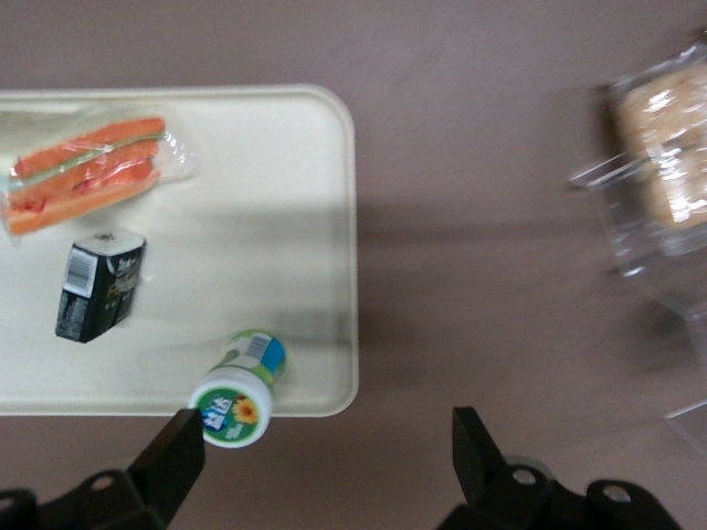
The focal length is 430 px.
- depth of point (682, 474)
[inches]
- about 15.4 inches
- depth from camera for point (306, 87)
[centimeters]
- about 30.2 centimeters
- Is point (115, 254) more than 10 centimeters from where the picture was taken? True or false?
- true
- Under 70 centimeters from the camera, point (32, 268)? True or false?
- true
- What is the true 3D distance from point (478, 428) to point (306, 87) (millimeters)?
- about 262 millimeters
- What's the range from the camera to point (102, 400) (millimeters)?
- about 381 millimeters
